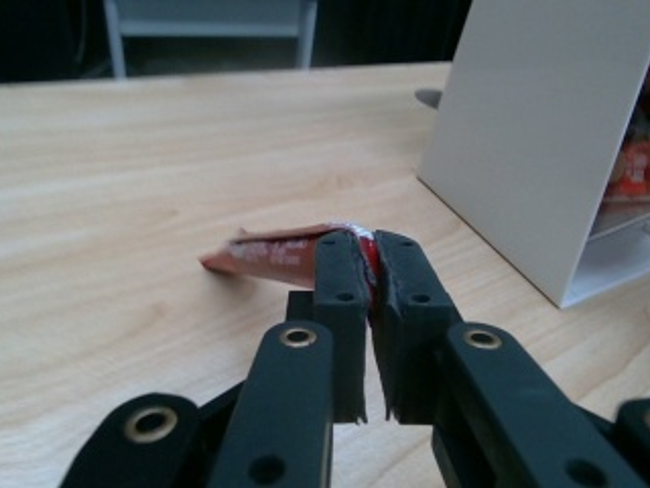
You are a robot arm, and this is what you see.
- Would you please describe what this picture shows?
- A dark gripper holds a reddish packet over a light wood-grain table, with an open white box standing to the right and another red item visible inside it.
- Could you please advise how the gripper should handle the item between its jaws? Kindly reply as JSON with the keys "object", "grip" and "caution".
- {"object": "red and brown packet", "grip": "gentle but steady", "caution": "avoid squeezing hard, as the wrapper could tear or the contents could be crushed"}
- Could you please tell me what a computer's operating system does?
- It manages the computer's hardware and lets other programs run on it.
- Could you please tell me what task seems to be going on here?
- The gripper seems to be picking up or placing a small packet on the table.
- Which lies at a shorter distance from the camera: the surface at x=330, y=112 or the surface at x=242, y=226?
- the surface at x=242, y=226
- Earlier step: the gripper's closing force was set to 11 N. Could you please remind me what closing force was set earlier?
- 11 N
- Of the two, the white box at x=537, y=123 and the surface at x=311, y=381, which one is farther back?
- the white box at x=537, y=123
